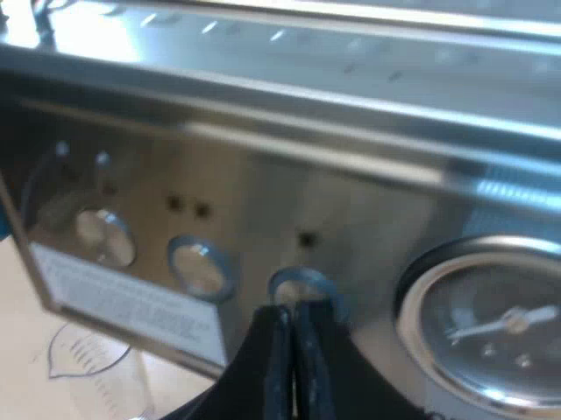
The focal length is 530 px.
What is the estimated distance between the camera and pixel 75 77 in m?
0.12

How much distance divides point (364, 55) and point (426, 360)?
67 millimetres

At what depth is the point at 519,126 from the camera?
85 mm

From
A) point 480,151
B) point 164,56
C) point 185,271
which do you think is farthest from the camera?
point 185,271

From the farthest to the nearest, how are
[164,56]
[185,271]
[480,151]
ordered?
[185,271] → [164,56] → [480,151]

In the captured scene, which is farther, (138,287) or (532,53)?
(138,287)

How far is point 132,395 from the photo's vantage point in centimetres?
33.9

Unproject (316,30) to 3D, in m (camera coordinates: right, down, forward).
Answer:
(0.006, -0.043, 0.121)

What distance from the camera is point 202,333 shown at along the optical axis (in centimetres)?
15.3

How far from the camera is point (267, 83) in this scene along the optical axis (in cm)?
10.2

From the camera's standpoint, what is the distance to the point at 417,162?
93 mm

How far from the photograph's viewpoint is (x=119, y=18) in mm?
132

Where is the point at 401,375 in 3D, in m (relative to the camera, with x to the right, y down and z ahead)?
(0.026, 0.036, 0.125)

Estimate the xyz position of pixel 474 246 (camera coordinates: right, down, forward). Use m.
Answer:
(0.033, 0.005, 0.097)

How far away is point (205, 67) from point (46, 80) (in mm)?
40

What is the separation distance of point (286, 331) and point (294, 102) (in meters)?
0.04

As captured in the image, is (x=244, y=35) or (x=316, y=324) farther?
(x=244, y=35)

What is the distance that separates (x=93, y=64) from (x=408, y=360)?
0.10 meters

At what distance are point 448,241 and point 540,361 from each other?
0.03 metres

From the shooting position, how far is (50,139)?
0.13 metres

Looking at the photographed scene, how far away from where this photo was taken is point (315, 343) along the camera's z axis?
95 millimetres

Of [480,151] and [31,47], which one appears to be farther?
[31,47]
